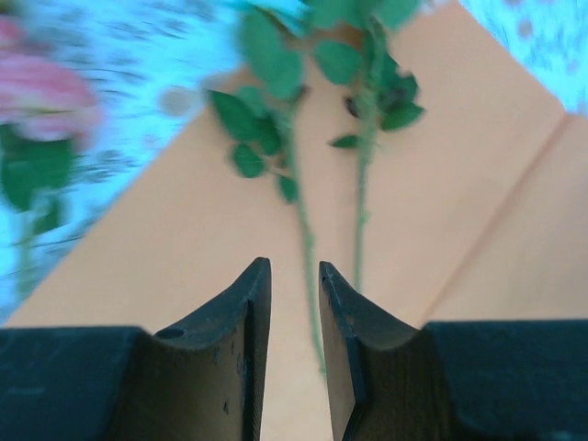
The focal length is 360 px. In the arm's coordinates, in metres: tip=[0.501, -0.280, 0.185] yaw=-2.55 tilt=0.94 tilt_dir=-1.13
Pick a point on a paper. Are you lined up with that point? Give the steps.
Paper: pixel (459, 211)
Going straight down, the gripper lands at: (256, 253)
Offset right in the image ≈ 0.198 m
Offset up in the image ≈ 0.039 m
Image right, in the arm's axes = (cos(yaw), sin(yaw)) = (cos(-2.55), sin(-2.55)) = (-0.830, -0.558)
Image up, in the arm's axes = (-sin(yaw), cos(yaw)) = (0.558, -0.830)
Move = offset right * image right + offset up * image up = 0.198 * (-0.830, -0.558) + 0.039 * (0.558, -0.830) = (-0.143, -0.143) m
Goal = tip + move = (0.501, -0.280) + (-0.143, -0.143) = (0.358, -0.423) m
Length of the move = sqrt((-0.143)^2 + (-0.143)^2) = 0.202 m
Lined up (within 0.02 m)? 0.202 >= 0.02, so no
